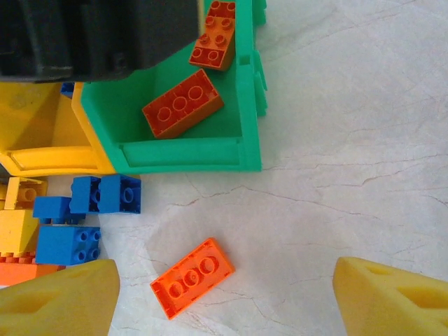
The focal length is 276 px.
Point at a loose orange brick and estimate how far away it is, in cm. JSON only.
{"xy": [192, 277], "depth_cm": 21.6}
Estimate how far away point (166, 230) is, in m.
0.239
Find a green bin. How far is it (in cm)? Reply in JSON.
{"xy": [188, 158], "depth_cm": 20.4}
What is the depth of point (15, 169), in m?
0.255
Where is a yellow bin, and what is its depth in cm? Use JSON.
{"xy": [49, 158], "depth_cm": 24.2}
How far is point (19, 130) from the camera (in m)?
0.262
